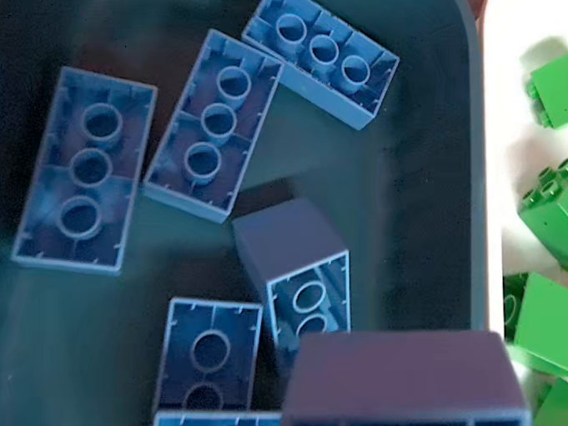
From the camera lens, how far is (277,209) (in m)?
0.23

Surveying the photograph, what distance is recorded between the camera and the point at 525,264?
267 millimetres

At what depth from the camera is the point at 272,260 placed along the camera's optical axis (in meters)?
0.21

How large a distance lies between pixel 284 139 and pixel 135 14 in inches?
3.05

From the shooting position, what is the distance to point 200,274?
9.34 inches

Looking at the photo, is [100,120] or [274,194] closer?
[100,120]

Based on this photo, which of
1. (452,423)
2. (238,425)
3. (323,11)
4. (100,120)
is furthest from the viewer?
(323,11)

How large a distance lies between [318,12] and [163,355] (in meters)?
0.14

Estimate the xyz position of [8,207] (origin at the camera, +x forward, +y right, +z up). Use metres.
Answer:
(0.213, -0.089, 0.004)

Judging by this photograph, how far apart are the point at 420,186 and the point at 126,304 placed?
0.12m

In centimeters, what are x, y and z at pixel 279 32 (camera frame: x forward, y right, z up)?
(24.2, -0.1, 7.4)

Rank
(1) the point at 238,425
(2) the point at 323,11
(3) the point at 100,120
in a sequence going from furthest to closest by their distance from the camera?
1. (2) the point at 323,11
2. (3) the point at 100,120
3. (1) the point at 238,425

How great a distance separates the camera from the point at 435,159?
0.22m

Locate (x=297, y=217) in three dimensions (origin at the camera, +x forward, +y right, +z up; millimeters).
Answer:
(226, 7, -1)

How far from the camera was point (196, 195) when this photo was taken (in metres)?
0.22

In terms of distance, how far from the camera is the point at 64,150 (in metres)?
0.21

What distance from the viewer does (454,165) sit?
211 mm

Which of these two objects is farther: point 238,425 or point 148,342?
point 148,342

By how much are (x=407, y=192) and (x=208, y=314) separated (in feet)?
0.31

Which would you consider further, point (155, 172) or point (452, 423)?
point (155, 172)

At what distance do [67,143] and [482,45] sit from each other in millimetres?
157

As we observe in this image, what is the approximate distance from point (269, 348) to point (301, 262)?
0.03 meters

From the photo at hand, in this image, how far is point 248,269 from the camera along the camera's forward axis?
224 mm
